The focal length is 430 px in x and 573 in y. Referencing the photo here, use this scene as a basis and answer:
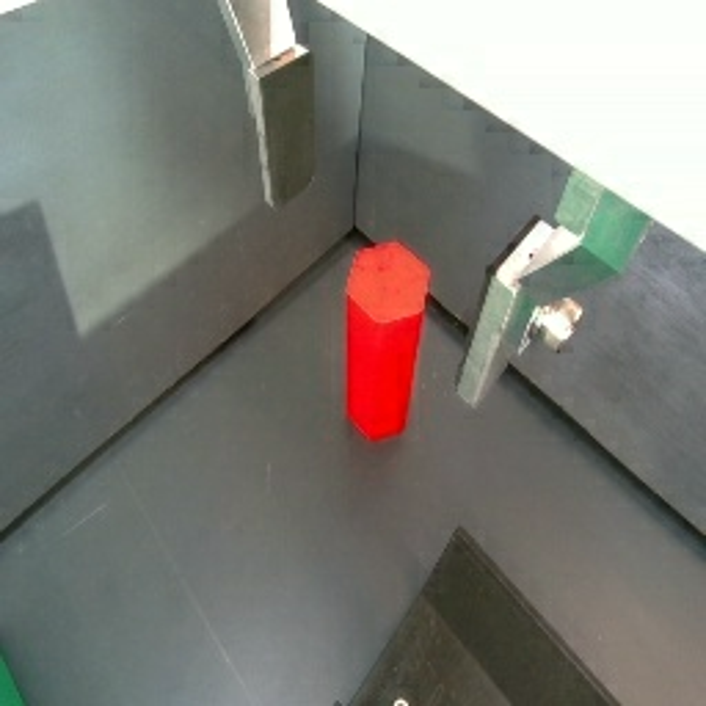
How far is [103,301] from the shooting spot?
0.30 metres

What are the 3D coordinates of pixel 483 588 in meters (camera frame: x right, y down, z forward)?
(0.078, 0.098, 0.240)

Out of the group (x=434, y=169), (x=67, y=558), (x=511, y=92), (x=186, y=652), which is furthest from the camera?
(x=434, y=169)

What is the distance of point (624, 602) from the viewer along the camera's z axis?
26.5 centimetres

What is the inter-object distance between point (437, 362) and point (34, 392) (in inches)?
11.31

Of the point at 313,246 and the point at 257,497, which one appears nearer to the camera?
the point at 257,497

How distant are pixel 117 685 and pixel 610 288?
0.37m

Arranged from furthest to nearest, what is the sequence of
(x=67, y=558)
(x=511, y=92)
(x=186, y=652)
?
(x=67, y=558) → (x=186, y=652) → (x=511, y=92)

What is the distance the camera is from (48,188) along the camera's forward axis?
283 millimetres

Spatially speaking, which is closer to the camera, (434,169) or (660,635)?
(660,635)

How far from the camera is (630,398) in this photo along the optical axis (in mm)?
295

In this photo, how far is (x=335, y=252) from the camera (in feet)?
1.33

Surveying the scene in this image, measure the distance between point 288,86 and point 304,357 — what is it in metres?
0.24

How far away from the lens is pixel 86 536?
0.28 meters

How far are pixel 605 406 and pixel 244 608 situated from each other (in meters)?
0.26

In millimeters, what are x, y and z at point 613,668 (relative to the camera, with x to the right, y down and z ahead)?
(156, 136, 248)

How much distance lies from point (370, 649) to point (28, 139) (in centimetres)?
32.3

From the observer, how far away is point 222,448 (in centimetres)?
31.3

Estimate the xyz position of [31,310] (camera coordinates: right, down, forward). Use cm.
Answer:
(-20.5, -2.3, 28.0)

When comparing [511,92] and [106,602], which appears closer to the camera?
[511,92]

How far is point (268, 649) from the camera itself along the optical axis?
25.3 centimetres

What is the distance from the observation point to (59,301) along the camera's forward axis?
0.29 m

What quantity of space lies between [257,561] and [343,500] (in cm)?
6.3
